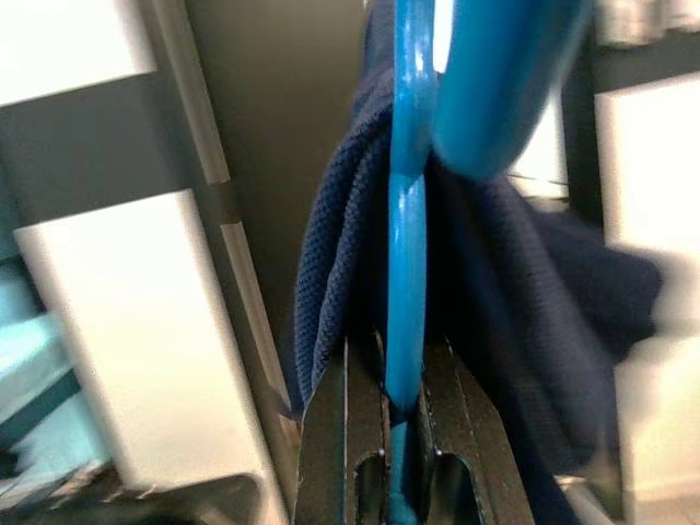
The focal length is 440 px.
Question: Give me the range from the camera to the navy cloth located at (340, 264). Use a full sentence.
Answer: From the look of it, the navy cloth located at (340, 264) is 8.1 centimetres from the camera.

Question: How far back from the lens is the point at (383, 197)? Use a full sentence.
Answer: The point at (383, 197) lies at roughly 7.8 centimetres from the camera.

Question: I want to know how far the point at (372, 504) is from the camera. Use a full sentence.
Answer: From the viewpoint of this photo, the point at (372, 504) is 6.3 centimetres away.

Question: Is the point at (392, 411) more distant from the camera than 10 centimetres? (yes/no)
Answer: No.

